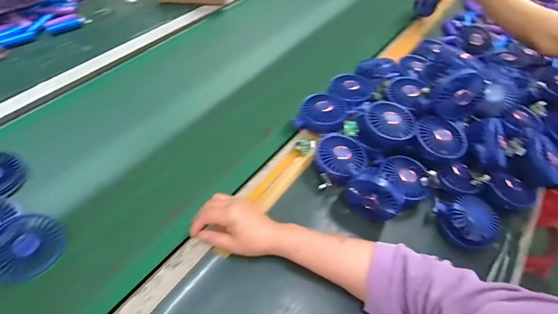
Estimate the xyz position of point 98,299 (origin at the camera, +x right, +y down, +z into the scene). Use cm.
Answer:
(-30.9, 24.4, 58.3)

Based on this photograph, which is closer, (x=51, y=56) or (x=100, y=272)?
(x=100, y=272)

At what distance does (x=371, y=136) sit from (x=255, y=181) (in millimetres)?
224

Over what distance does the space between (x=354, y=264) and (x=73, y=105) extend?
0.569 meters

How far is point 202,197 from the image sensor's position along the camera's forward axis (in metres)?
0.746

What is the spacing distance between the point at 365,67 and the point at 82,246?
0.649m

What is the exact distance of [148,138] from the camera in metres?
0.709

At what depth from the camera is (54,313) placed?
522 mm

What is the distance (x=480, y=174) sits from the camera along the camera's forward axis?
584 mm

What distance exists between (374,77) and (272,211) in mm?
358

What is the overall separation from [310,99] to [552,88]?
52.1cm

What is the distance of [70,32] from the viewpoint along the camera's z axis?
762 millimetres

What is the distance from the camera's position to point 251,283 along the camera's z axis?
48.5 centimetres

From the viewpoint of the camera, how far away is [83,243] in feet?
1.964

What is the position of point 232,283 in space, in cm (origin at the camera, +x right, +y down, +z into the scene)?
(-6.6, 18.0, 48.3)

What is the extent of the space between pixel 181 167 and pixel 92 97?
0.219m

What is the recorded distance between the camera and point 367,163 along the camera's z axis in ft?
1.932

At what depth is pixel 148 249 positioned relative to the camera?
0.668m

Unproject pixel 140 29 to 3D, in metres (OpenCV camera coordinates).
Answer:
(-0.332, -0.306, 0.814)

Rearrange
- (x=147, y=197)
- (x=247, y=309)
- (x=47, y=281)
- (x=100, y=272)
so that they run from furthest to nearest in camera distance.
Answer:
(x=147, y=197) > (x=100, y=272) > (x=47, y=281) > (x=247, y=309)

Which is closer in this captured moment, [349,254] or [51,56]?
[349,254]

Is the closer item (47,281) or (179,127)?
(47,281)

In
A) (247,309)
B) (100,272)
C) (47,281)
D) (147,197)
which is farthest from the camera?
(147,197)
